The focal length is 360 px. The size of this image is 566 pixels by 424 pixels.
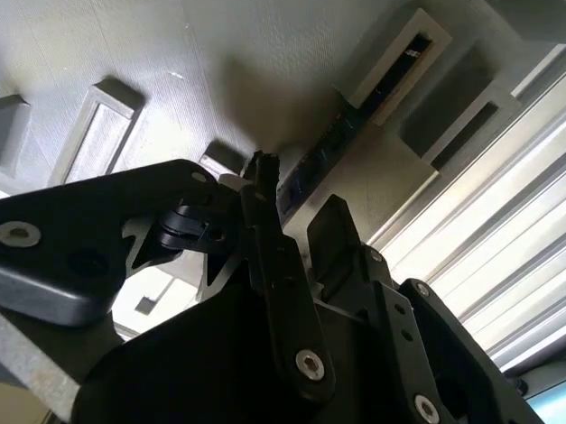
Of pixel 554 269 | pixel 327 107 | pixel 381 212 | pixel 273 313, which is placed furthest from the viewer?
pixel 554 269

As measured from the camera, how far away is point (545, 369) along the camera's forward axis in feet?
0.745

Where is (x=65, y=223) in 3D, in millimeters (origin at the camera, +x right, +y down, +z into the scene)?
(-44, 2, 72)

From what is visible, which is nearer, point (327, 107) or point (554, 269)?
point (327, 107)

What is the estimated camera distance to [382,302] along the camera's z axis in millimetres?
89

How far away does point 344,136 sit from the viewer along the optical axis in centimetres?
13.7

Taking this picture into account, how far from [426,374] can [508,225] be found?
0.464ft

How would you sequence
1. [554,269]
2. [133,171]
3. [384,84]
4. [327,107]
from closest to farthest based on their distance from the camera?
1. [133,171]
2. [384,84]
3. [327,107]
4. [554,269]

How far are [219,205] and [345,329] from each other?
48 mm

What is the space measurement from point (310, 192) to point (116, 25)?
96mm

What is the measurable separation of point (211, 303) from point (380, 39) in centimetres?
11.0

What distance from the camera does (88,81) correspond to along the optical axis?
13.7cm

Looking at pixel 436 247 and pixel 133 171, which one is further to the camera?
pixel 436 247

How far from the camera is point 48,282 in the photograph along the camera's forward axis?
0.060 meters

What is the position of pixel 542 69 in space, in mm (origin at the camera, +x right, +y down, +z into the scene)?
(106, -58, 143)

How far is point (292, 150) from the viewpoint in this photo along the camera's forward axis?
0.153m

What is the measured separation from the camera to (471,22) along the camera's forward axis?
0.129m

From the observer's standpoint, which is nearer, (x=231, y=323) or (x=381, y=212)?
(x=231, y=323)

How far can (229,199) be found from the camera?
108mm

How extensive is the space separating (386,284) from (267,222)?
1.59 inches

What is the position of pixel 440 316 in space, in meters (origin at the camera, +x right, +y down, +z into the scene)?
(0.045, 0.029, 0.101)

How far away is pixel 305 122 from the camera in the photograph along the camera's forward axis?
147mm

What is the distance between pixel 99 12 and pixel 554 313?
0.912 ft
